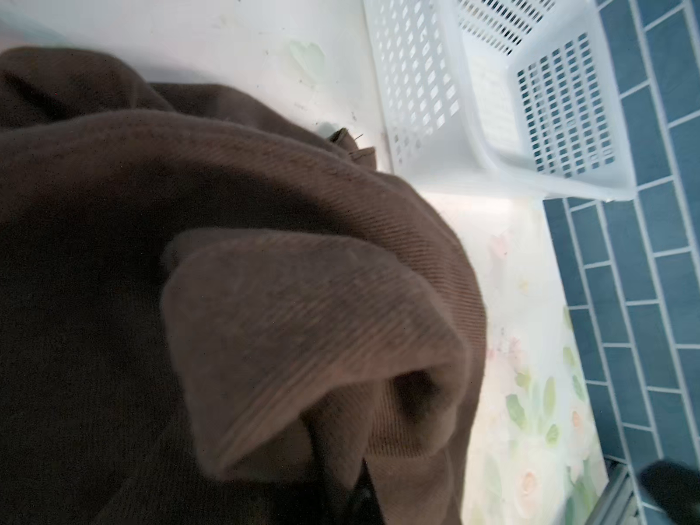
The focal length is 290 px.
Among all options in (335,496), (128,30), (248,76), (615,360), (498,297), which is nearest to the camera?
(335,496)

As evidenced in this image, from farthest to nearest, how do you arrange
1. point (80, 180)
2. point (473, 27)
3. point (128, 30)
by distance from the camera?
point (473, 27)
point (128, 30)
point (80, 180)

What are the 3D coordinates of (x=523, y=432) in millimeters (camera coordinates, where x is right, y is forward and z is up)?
(217, 366, -199)

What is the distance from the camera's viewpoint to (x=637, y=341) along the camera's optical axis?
46.3cm

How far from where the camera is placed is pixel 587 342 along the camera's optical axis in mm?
514

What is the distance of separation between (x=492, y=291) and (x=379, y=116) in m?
0.237

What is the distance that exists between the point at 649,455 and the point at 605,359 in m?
0.147

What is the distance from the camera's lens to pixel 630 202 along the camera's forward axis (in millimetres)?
445

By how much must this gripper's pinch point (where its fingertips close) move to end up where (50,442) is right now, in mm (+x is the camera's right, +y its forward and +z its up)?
(-103, 7, -3)

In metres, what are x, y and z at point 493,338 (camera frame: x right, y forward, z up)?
(0.174, 0.362, -0.088)

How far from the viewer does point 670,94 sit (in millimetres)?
404

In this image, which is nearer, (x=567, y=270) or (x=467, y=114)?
(x=467, y=114)

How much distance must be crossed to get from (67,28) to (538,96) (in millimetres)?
492

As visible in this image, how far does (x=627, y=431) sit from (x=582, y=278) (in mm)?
245

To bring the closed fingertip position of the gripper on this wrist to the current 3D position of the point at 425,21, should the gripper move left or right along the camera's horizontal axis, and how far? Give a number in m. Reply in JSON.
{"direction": "right", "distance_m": 0.063}

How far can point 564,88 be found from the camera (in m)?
0.406

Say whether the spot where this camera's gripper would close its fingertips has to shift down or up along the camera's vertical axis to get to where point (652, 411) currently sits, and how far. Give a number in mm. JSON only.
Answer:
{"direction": "down", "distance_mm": 157}

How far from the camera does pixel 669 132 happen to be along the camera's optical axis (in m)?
0.408

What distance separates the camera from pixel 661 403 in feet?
1.480

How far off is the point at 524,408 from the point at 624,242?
0.281 m

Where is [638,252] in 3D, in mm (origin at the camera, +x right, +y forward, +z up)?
(413, 446, 12)

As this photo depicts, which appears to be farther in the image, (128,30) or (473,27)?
(473,27)

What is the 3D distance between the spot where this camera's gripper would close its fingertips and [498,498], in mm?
342

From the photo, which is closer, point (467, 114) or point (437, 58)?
point (467, 114)

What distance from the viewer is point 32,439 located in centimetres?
9.5

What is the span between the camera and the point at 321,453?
0.244ft
